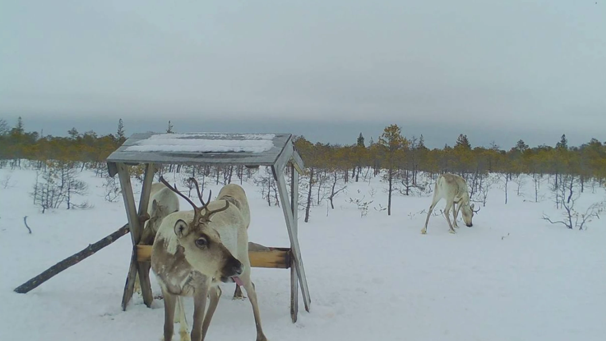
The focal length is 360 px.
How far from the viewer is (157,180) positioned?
81.9 feet

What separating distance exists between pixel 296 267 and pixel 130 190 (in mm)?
3034

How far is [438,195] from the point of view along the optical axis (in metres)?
14.8

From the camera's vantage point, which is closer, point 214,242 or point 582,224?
point 214,242

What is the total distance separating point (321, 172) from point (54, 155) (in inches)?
855

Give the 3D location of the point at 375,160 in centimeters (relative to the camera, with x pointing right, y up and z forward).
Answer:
(988, 137, 4855)

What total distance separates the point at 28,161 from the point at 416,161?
47004mm

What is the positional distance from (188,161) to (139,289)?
129 inches

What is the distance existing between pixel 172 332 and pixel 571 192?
20670mm

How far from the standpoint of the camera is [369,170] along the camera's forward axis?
172 ft

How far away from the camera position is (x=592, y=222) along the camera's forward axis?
15.1 meters

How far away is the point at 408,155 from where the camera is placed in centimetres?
4160

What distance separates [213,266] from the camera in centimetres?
386

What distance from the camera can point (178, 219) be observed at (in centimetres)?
389

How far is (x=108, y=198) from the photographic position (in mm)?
20362

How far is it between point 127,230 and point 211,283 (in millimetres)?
2873

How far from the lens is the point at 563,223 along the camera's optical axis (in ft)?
47.4

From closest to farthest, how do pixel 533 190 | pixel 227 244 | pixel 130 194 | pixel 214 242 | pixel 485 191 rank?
pixel 214 242
pixel 227 244
pixel 130 194
pixel 485 191
pixel 533 190

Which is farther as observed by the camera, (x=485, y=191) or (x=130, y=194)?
(x=485, y=191)

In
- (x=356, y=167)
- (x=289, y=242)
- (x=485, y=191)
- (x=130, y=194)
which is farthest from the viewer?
(x=356, y=167)

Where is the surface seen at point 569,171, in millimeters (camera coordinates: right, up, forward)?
(23117, -85, 30764)

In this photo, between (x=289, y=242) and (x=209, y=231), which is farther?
(x=289, y=242)

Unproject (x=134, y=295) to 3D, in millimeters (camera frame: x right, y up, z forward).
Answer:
(-2967, -2195, 6381)
